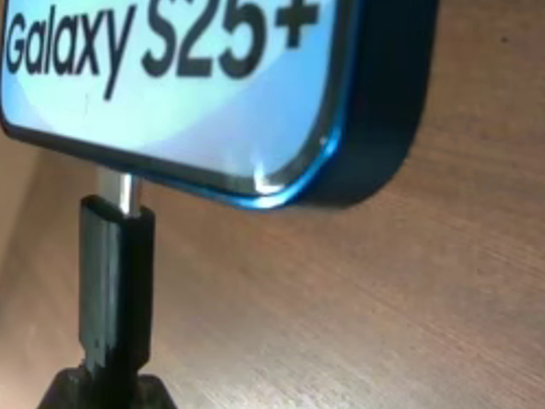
Which is nearer in depth, the point at (16, 386) or the point at (228, 311)? Answer: point at (228, 311)
Range to the point at (408, 346)? Use mm. Leave out the unit. Answer: 374
Which is the closer of the two, the point at (248, 270) or the point at (20, 156)? Answer: point at (248, 270)
From the point at (443, 195), how far is the point at (408, 346)? Use mm. Leave out the unit. Answer: 76
Give the depth of the point at (307, 340) relative to the camera. Use mm. Leave out the unit. Answer: 424
Is the point at (443, 195) less than 200 mm away from where the picture was taken? Answer: no
